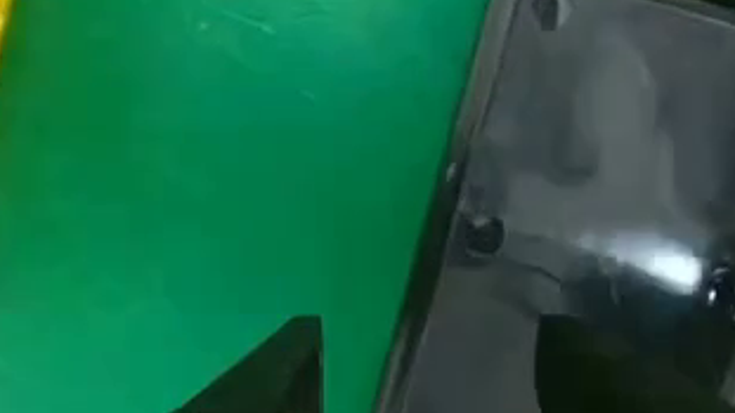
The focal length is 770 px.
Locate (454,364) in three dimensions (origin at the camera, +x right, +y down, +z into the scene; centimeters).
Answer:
(2.1, 3.8, 18.4)

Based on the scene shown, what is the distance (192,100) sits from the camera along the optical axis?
0.548 feet

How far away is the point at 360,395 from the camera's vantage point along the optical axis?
0.184 metres

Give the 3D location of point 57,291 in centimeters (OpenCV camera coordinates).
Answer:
(-7.0, 1.9, 17.2)

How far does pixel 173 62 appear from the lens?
0.165 m

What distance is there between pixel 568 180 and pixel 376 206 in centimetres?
4.5

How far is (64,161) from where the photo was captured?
16.7cm

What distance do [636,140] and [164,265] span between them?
0.368ft

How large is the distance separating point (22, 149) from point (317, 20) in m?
0.070

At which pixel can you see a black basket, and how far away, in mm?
(707, 189), 182 mm

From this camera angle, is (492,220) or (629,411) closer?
(629,411)

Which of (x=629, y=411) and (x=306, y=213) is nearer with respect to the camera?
(x=629, y=411)

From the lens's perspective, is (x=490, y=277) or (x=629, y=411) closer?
(x=629, y=411)

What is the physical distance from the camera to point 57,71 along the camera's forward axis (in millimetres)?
163

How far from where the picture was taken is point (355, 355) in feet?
0.599

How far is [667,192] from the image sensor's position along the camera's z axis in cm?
18.1

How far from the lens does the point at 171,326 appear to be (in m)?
0.177

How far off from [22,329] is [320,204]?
7.4 cm
